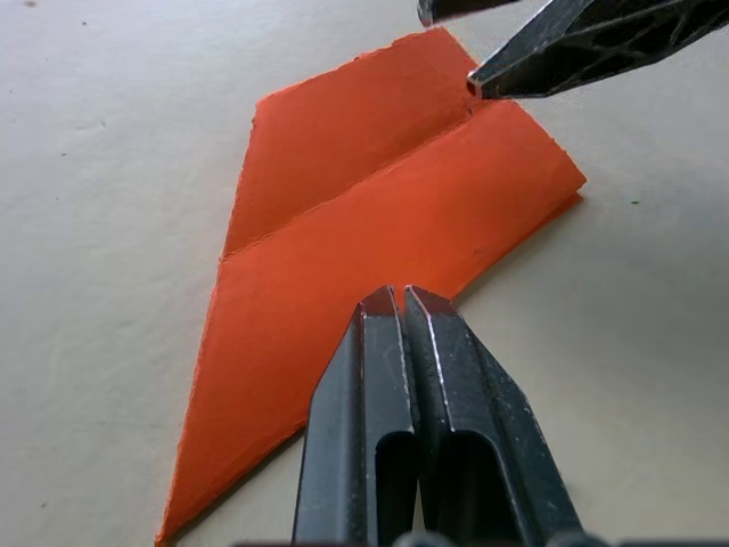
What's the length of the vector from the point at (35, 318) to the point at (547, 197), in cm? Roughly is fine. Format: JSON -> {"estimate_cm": 14}
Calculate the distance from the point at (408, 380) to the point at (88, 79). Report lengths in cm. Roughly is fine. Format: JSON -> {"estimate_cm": 16}
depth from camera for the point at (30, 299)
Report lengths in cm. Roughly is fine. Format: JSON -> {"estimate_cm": 11}
